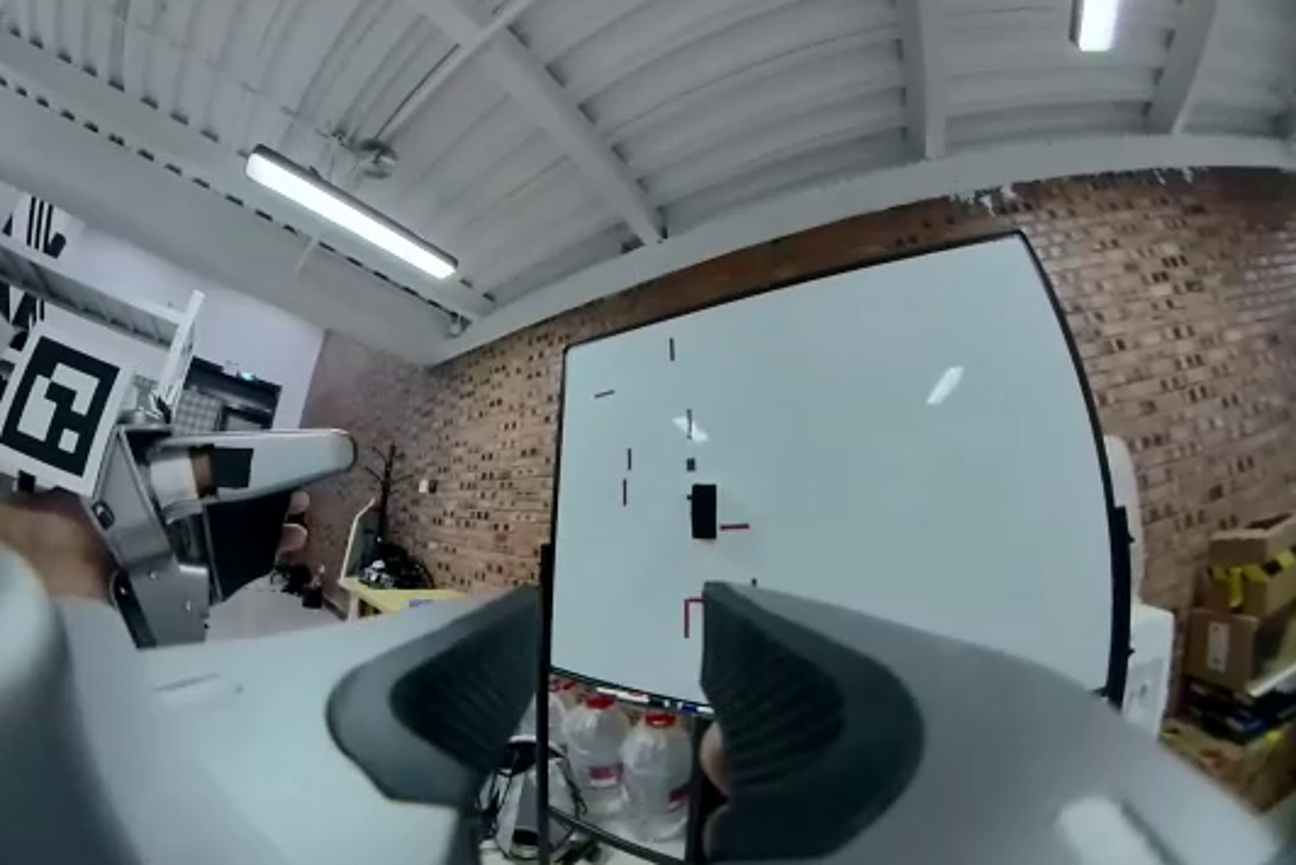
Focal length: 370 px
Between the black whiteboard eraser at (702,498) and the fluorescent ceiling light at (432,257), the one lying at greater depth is the fluorescent ceiling light.
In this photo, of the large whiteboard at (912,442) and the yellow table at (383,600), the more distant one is the yellow table.
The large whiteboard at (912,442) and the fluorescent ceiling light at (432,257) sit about 2136 mm from each other.
